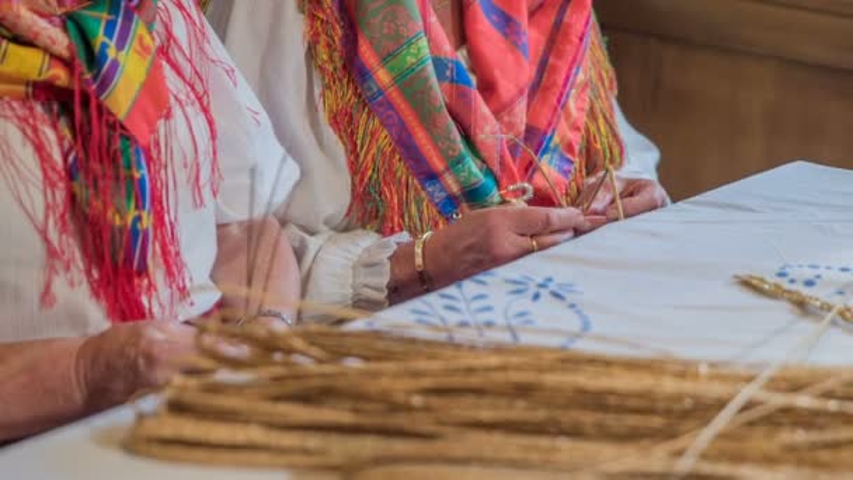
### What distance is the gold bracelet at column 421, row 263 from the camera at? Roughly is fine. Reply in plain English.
Along the camera's viewing axis, the gold bracelet at column 421, row 263 is 1.6 metres out.

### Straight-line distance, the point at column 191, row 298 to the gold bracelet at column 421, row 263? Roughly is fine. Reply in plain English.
The point at column 191, row 298 and the gold bracelet at column 421, row 263 sit about 0.3 metres from each other.

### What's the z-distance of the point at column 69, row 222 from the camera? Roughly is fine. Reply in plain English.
The point at column 69, row 222 sits 1.4 metres from the camera.

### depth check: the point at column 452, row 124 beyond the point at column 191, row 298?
yep

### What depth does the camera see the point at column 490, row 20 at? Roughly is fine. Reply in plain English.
Seen from the camera, the point at column 490, row 20 lies at a depth of 1.8 metres.

